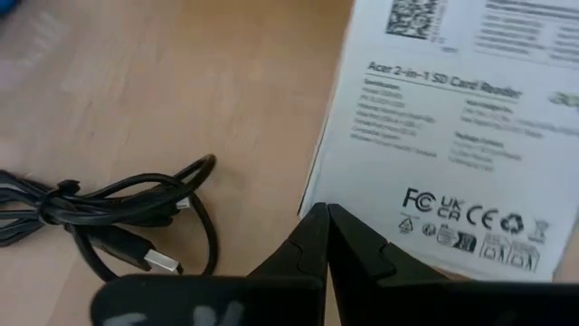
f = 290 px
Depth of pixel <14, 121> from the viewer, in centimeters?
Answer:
~14.3 cm
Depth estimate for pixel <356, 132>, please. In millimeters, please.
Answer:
~110 mm
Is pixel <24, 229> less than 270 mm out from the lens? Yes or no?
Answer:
yes
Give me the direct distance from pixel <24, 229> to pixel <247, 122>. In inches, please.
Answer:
~4.1 in
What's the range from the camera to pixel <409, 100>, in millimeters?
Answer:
~108 mm
